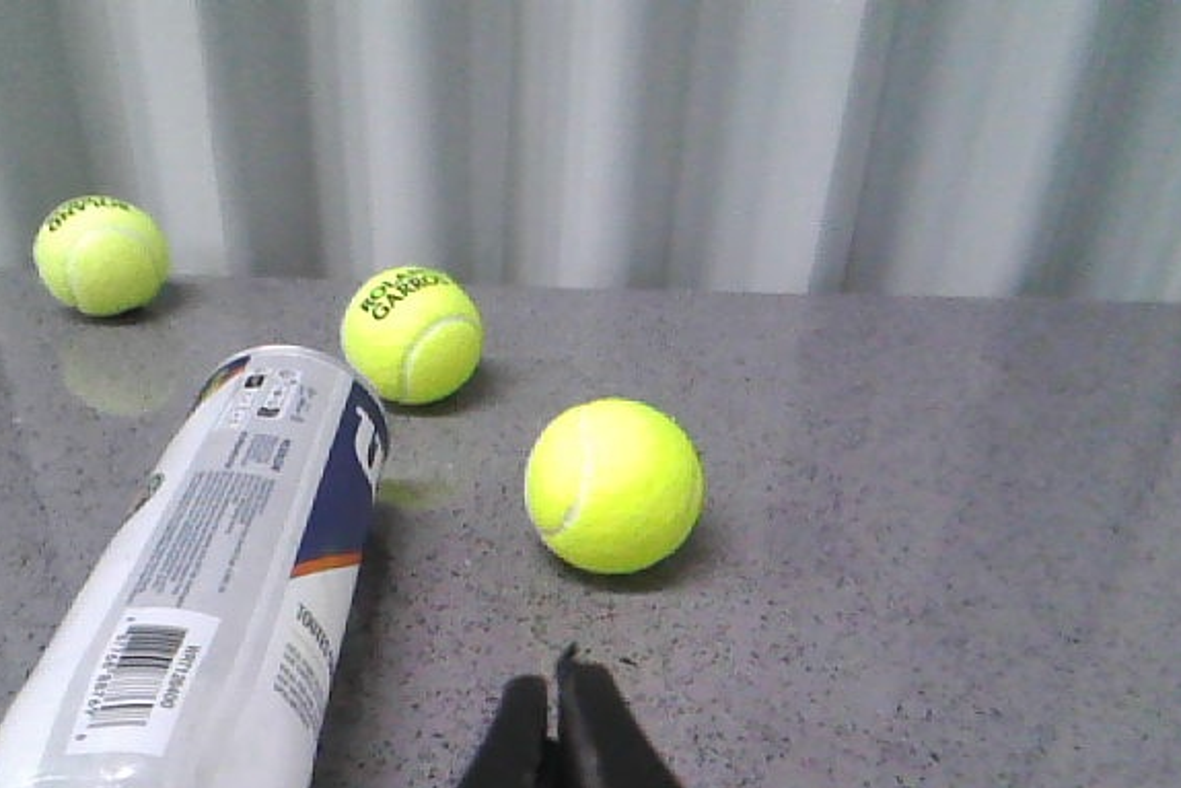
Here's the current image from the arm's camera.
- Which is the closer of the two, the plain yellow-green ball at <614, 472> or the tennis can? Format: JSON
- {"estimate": "tennis can"}
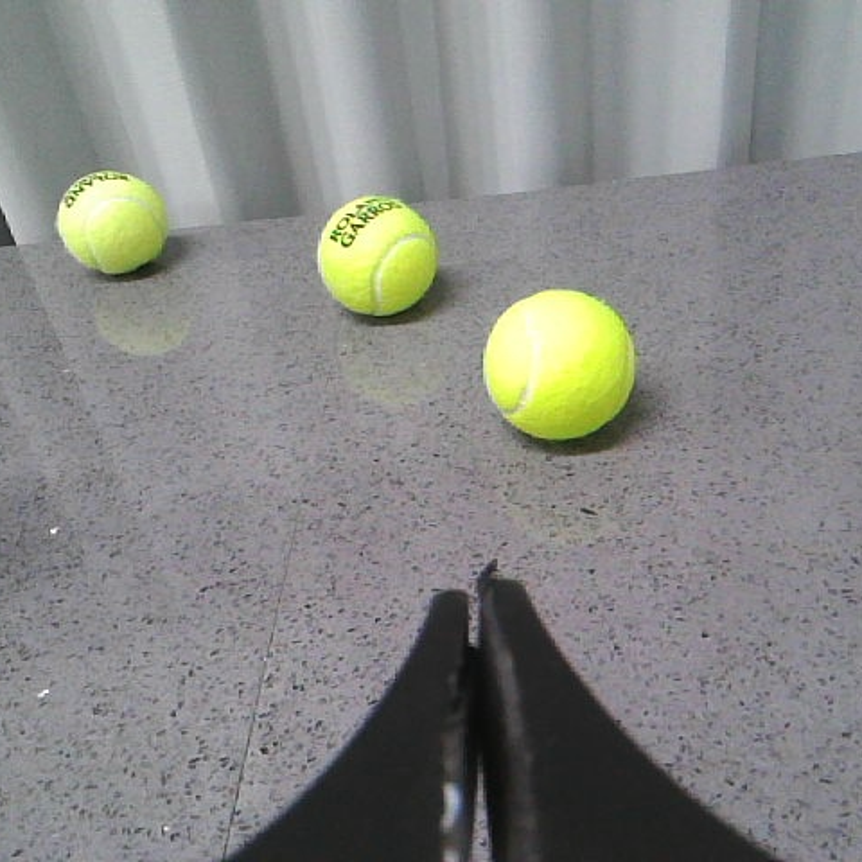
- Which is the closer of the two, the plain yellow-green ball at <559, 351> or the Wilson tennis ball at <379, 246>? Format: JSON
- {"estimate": "plain yellow-green ball"}
